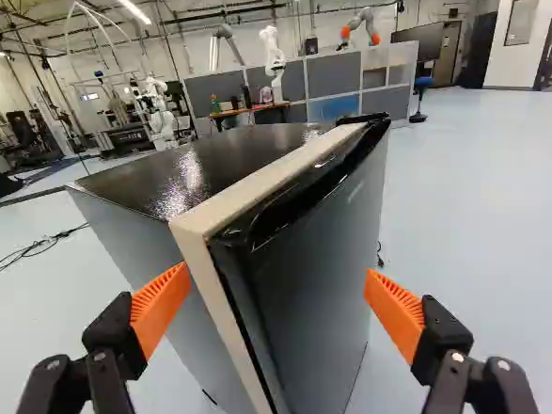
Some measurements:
Is the point at (287,85) in excess of 5 ft from the lens? Yes or no?

Yes

Estimate depth: the point at (158,397). Use feet.

2.4 ft

Report the depth value at the point at (317,87). Use feet.

11.7 ft

how far away is the point at (459,246) from the camera in this shot
Use feet.

4.0 ft

